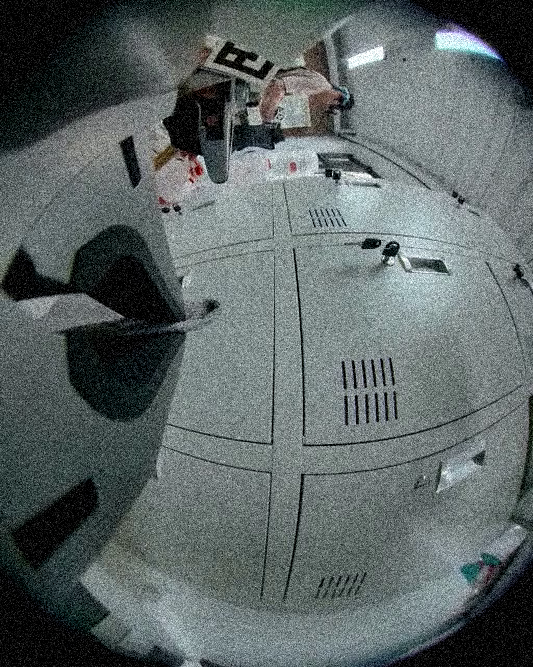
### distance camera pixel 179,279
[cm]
25.2 cm

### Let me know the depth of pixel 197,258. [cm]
26.5 cm

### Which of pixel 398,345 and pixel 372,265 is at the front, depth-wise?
pixel 398,345

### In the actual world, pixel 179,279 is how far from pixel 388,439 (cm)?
37.0 cm

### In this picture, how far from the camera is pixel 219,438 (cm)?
15.2 cm

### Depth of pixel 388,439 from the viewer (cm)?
11.9 cm

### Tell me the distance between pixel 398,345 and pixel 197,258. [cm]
34.1 cm

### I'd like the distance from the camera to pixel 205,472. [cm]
13.9 cm

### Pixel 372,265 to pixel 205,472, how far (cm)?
34.6 cm

